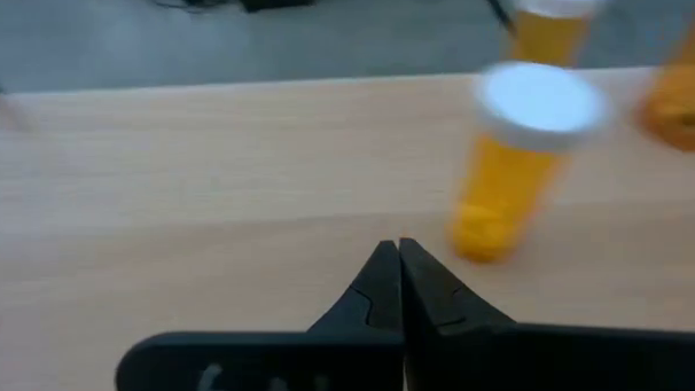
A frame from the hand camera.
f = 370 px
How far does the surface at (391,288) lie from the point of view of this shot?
7.5cm
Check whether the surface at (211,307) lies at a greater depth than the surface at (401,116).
no
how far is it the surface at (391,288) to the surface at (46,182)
16.1cm
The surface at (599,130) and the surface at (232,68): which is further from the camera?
the surface at (232,68)
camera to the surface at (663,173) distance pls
15.1cm
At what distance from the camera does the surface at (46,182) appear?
15.8cm
